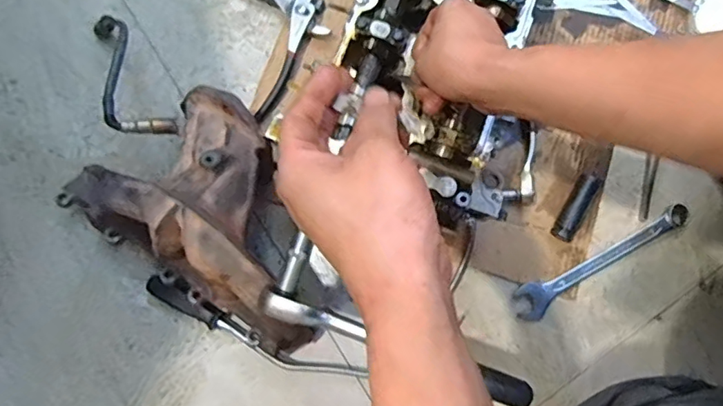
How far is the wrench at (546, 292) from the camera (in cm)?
58.4
